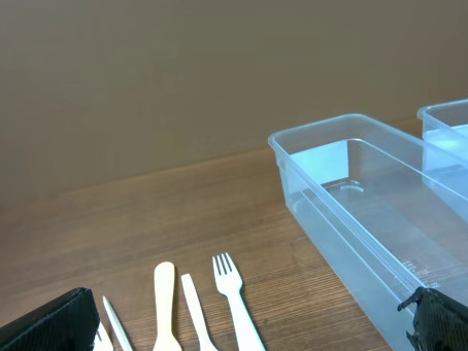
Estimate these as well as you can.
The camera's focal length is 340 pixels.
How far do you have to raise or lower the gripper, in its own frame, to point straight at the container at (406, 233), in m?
The up/down move of the end effector in its own frame that lines it up with the container at (406, 233) is 0.138 metres down.
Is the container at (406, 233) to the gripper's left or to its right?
Pretty sure it's right.
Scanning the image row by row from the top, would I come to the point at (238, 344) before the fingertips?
No.
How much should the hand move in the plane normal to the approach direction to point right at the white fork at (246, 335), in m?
The gripper should go 0.008 metres left and 0.171 metres down.
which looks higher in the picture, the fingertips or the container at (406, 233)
The container at (406, 233) is higher in the picture.
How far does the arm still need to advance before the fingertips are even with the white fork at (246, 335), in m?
0.132 metres.
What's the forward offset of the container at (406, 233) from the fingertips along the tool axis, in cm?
That'd be 24.0 centimetres.
